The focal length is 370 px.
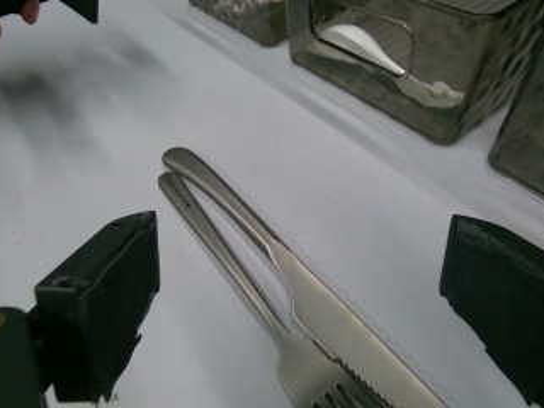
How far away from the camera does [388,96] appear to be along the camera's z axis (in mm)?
230

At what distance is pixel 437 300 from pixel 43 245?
21.1 cm

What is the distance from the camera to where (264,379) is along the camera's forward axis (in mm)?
150

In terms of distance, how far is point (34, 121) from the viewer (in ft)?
0.959

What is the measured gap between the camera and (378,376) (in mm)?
145

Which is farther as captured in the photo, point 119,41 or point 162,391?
point 119,41

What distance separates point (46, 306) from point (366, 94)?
0.755ft

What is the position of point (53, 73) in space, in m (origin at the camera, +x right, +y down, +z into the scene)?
(-0.204, -0.122, 0.338)

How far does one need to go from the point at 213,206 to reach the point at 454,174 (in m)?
0.136

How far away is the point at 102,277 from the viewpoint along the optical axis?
64mm

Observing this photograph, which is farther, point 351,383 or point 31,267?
point 31,267

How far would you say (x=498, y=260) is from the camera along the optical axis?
78mm

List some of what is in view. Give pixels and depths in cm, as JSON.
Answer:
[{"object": "knife", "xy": [243, 218], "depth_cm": 20.0}]

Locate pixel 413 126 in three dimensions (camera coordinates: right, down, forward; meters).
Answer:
(0.087, -0.047, 0.227)

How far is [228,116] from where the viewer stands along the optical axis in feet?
0.865

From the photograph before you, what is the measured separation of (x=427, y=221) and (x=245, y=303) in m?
0.100

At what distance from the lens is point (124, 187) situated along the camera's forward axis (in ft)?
0.759
